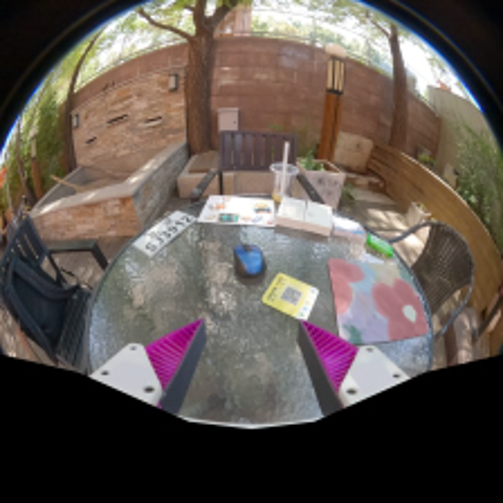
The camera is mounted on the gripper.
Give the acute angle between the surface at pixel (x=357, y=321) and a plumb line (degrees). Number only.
89
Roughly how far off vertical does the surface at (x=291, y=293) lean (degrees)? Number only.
87
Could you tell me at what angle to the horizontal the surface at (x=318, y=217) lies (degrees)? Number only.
1
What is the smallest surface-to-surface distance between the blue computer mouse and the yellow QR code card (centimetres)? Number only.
2.4
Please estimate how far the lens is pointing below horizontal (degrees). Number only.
43
